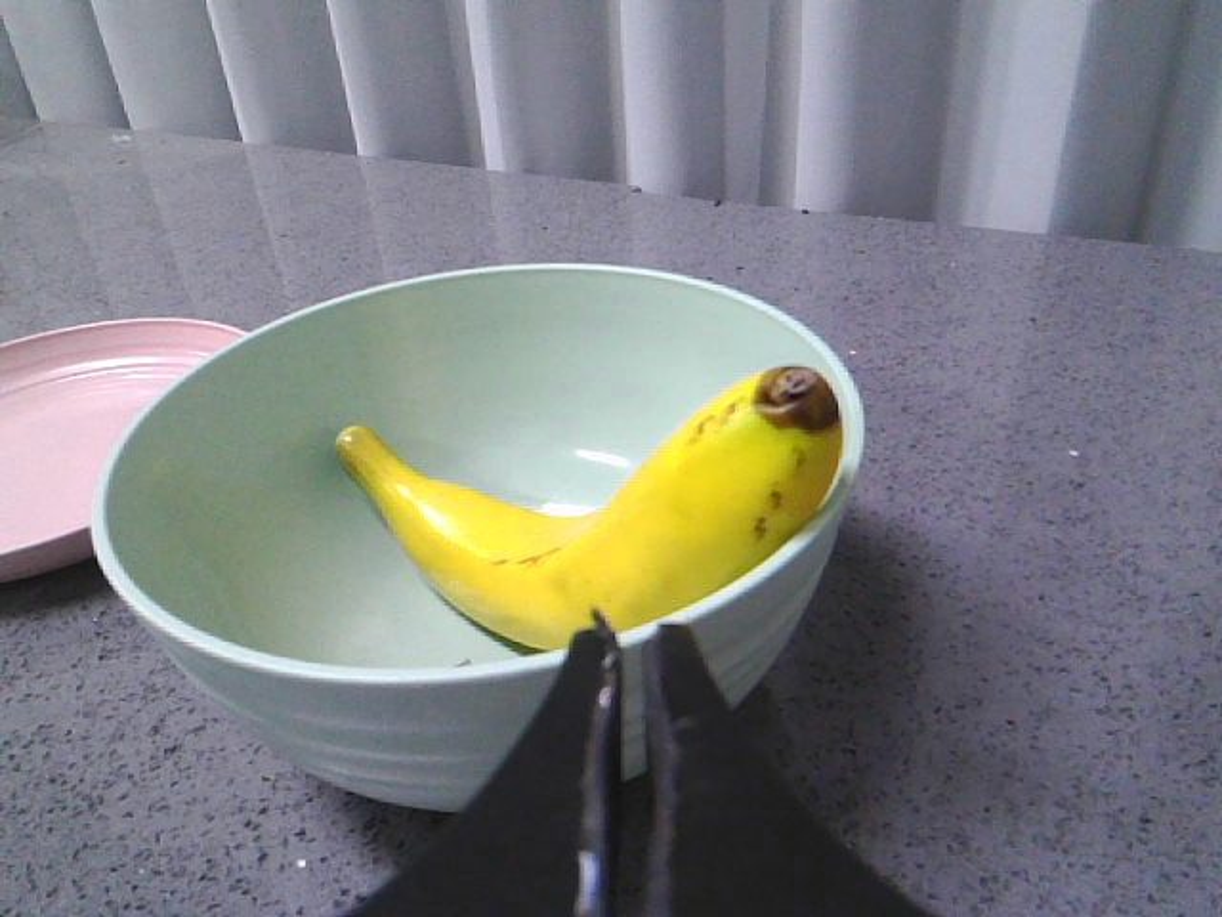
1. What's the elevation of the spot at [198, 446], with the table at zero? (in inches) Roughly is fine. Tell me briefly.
Measured up from the table, the spot at [198, 446] is at 3 in.
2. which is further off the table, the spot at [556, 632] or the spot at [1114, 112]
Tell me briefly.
The one that's higher is the spot at [1114, 112].
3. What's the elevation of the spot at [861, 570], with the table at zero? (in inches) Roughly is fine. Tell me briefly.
Measured up from the table, the spot at [861, 570] is at 0 in.
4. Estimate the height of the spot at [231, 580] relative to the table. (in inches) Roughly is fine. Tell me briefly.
Measured up from the table, the spot at [231, 580] is at 2 in.
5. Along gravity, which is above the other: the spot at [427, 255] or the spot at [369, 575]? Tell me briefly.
The one that's higher is the spot at [369, 575].
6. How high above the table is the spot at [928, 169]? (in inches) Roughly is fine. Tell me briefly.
The spot at [928, 169] is 1 in above the table.
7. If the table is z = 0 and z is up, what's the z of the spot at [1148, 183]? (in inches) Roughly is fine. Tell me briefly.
The spot at [1148, 183] is 1 in above the table.
